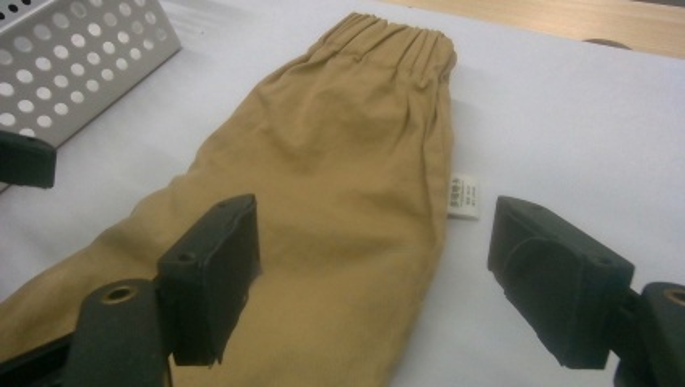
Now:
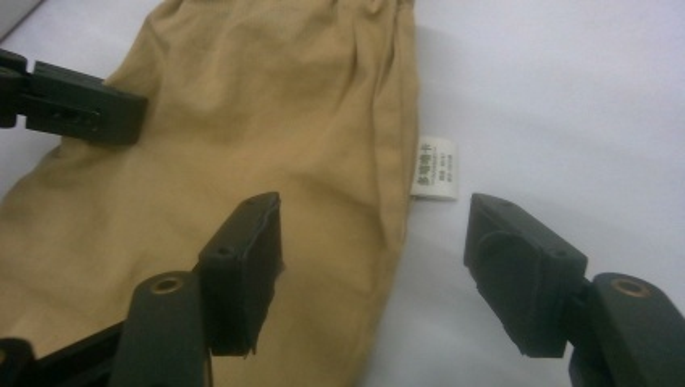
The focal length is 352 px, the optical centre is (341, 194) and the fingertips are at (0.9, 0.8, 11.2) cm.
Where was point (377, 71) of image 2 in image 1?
[425, 125]
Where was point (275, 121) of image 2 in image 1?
[343, 156]
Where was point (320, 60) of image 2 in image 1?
[382, 116]
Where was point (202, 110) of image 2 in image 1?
[290, 146]
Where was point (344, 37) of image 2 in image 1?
[400, 102]
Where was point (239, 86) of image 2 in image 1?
[320, 131]
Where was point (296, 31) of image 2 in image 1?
[365, 97]
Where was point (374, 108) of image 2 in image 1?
[424, 149]
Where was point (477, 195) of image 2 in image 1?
[503, 199]
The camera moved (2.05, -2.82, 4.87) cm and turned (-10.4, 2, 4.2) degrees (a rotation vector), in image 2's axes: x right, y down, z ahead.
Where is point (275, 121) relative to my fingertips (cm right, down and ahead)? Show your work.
In image 1: (343, 156)
Lens distortion: small
Without the rotation = (343, 156) rotated by (10.4, -2, -4.2) degrees = (325, 90)
Disparity in x = 325 − 275 = 50 px
Pixels from centre = 325 − 341 = -16 px
Depth = (focal length × move right − pixels from centre × move ahead) / disparity = (352 × 2.05 − (-16) × 4.87) / 50 = (721.6 − (-77.92)) / 50 = 799.52 / 50 = 16.0 cm
Right of the camera = (x − centre x) × depth / focal length = (275 − 341) × 16.0 / 352 = -3.0 cm
Down from the camera = (y − centre y) × depth / focal length = (121 − 194) × 16.0 / 352 = -3.3 cm
Offset = (right, down, depth) − fingertips = (-3.0, -3.3, 16.0) − (0.9, 0.8, 11.2) = (-3.9, -4.1, 4.8) cm
Is that point where the fingertips would close? no
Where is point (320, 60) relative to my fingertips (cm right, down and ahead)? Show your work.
In image 1: (382, 116)
Lens distortion: small
Without the rotation = (382, 116) rotated by (10.4, -2, -4.2) degrees = (363, 43)
Disparity in x = 363 − 320 = 43 px
Pixels from centre = 363 − 341 = 22 px
Depth = (focal length × move right − pixels from centre × move ahead) / disparity = (352 × 2.05 − 22 × 4.87) / 43 = (721.6 − 107.14) / 43 = 614.46 / 43 = 14.3 cm
Right of the camera = (x − centre x) × depth / focal length = (320 − 341) × 14.3 / 352 = -0.9 cm
Down from the camera = (y − centre y) × depth / focal length = (60 − 194) × 14.3 / 352 = -5.4 cm
Offset = (right, down, depth) − fingertips = (-0.9, -5.4, 14.3) − (0.9, 0.8, 11.2) = (-1.8, -6.2, 3.1) cm
Is that point where the fingertips would close? no
